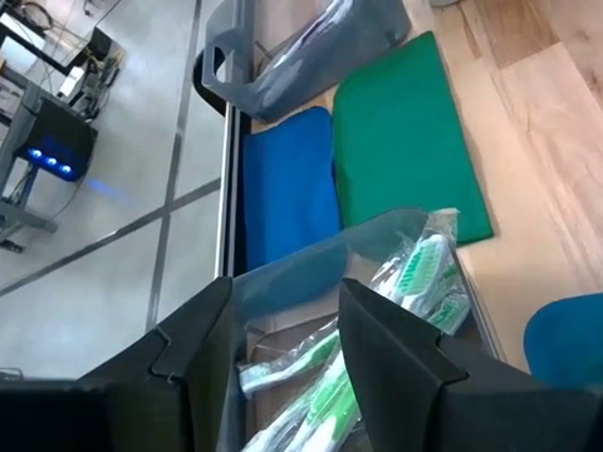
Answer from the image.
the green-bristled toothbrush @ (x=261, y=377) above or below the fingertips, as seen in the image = below
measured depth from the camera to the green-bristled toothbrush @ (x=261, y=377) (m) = 0.30
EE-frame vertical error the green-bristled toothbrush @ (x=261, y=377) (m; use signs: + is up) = -0.15
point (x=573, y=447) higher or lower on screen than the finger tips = lower
